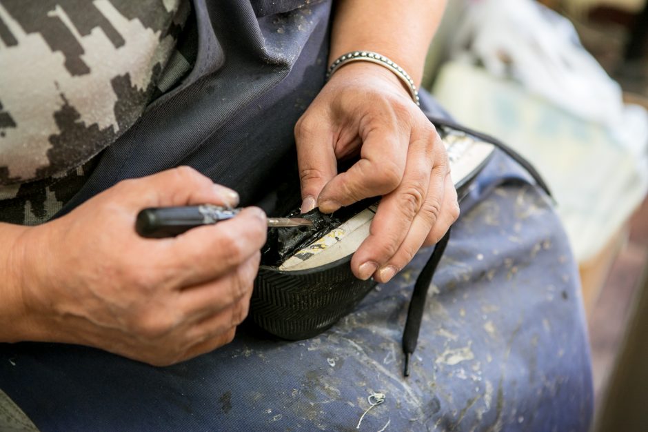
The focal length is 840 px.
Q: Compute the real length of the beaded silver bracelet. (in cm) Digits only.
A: 7.3
